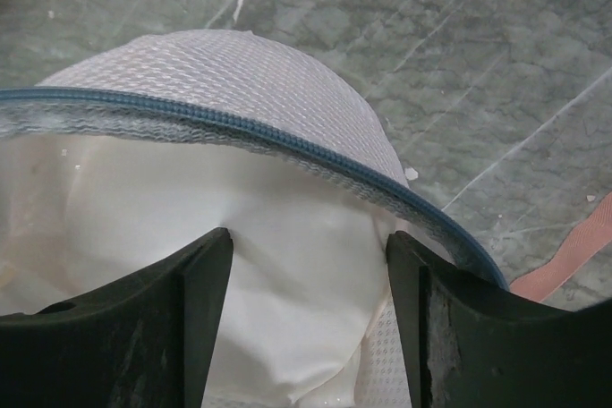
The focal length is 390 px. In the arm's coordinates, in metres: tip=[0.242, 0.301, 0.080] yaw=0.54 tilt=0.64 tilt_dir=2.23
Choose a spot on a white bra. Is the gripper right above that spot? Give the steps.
White bra: at (295, 265)
Spot straight below the gripper: (311, 232)
Gap right in the image ≈ -0.007 m
Gap up in the image ≈ -0.015 m
Image right, in the arm's axes = (cos(yaw), sin(yaw)) = (cos(0.54), sin(0.54)) = (0.858, 0.514)
Image up, in the arm's axes = (-sin(yaw), cos(yaw)) = (-0.514, 0.858)
Move = gap right × image right + gap up × image up = -0.007 × (0.858, 0.514) + (-0.015) × (-0.514, 0.858) = (0.002, -0.016) m
Target = tip + move = (0.242, 0.301) + (0.002, -0.016) = (0.244, 0.285) m
Distance to move = √(0.002² + (-0.016)²) = 0.016 m
Lined up (within 0.02 m)? 0.016 < 0.02, so yes
